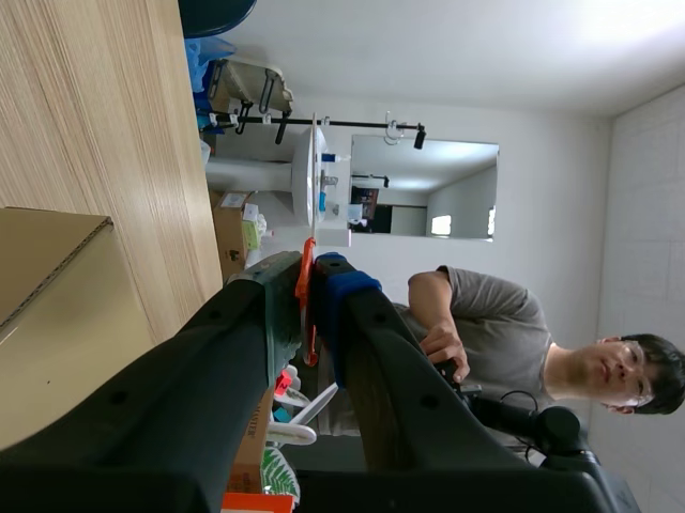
The distance between the lens and the surface at (438, 170) is 2.60 m.
The surface at (613, 351) and the surface at (470, 84) sit about 1.64 m from each other.
The camera's distance to the surface at (536, 29) comes out to 1.59 m.
